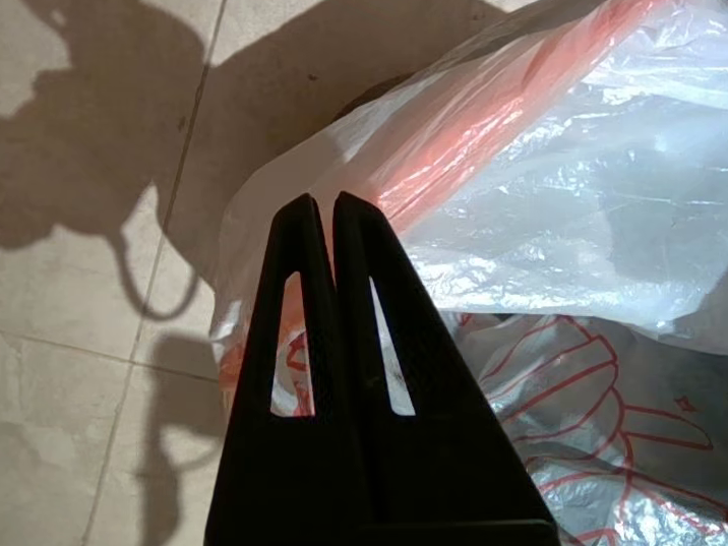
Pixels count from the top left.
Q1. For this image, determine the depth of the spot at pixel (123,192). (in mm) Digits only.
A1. 482

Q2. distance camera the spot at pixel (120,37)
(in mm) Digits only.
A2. 453

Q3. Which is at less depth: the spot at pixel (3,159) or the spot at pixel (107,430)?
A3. spot at pixel (3,159)

